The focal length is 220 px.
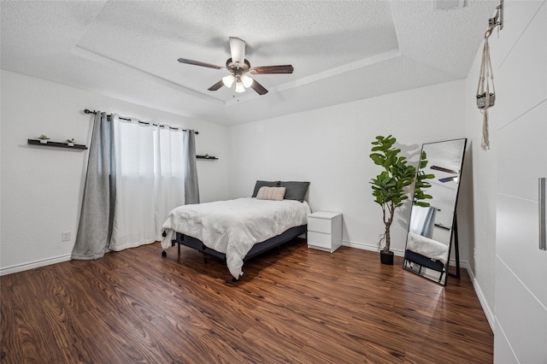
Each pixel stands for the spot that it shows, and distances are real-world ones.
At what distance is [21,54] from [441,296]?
4.74 m

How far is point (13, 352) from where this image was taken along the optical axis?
1425mm

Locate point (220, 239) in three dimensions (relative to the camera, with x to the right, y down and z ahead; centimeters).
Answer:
(-60, 66, 252)

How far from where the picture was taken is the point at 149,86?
3084 millimetres

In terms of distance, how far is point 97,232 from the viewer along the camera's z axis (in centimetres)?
310

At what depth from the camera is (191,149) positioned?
438 centimetres

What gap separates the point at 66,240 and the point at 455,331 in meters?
4.33

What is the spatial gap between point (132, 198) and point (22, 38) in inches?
88.4

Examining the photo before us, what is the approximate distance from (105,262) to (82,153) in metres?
1.57

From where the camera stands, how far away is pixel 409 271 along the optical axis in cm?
258

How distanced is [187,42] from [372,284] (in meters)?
3.12

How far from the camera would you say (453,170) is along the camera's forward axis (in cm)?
244

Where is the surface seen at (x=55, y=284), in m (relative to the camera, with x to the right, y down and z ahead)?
(-2.26, 1.07, 2.30)

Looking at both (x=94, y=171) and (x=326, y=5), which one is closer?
(x=326, y=5)

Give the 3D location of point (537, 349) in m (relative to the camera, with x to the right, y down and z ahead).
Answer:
(0.71, 0.45, 0.60)

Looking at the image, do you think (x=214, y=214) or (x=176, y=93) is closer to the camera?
(x=214, y=214)

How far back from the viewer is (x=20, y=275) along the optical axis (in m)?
2.51

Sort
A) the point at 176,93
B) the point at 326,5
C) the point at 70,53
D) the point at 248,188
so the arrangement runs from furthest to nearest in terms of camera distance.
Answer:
the point at 248,188 > the point at 176,93 > the point at 70,53 > the point at 326,5

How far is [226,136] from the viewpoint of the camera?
17.1 ft

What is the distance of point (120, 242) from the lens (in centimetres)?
339

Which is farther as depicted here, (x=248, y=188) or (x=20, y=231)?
(x=248, y=188)

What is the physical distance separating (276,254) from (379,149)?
2.03 m

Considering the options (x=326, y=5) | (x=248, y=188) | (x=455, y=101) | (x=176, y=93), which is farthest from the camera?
(x=248, y=188)
